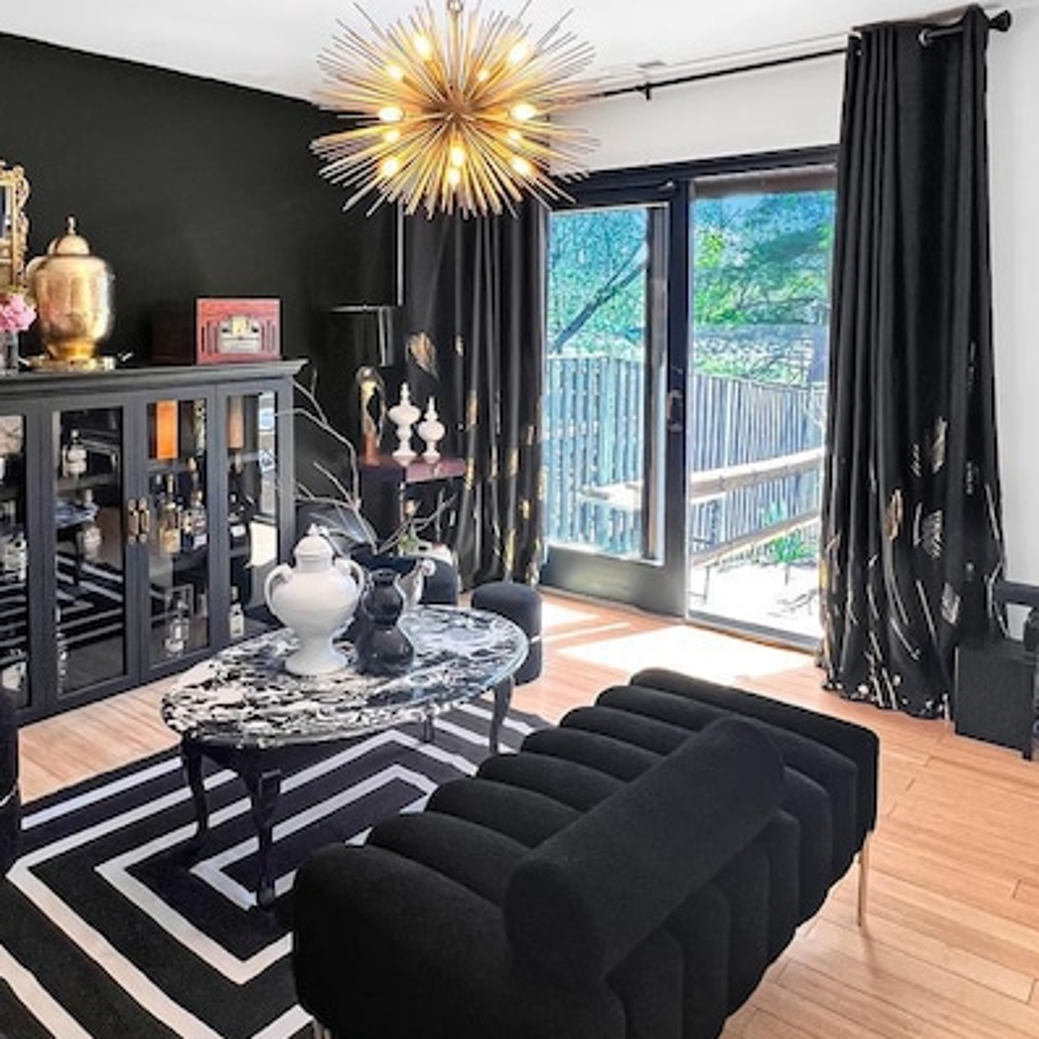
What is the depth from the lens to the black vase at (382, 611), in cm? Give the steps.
Opposite edges: (375, 562), (388, 678)
Real size parallel to the image plane ≈ 33.4 cm
Size in pixels = √((388 - 375)² + (678 - 562)²) = 117 px
Focal length ≈ 960 px
Depth = focal length × real size / size in pixels = 960 × 33.4 / 117 = 274.1 cm
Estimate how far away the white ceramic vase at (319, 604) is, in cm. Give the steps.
Opposite edges: (324, 533), (296, 674)
Real size parallel to the image plane ≈ 39.7 cm
Size in pixels = √((324 - 296)² + (674 - 533)²) = 144 px
Depth = focal length × real size / size in pixels = 960 × 39.7 / 144 = 264.7 cm
